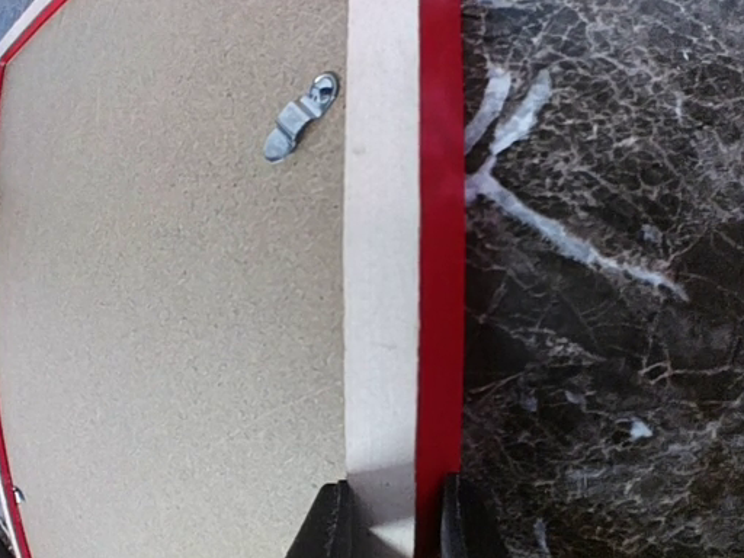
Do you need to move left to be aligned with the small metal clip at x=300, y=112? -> Yes.
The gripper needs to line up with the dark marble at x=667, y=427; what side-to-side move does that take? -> Right: 5.0 centimeters.
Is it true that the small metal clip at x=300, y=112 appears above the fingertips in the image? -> Yes.
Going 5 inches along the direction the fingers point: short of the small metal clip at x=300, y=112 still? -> No.
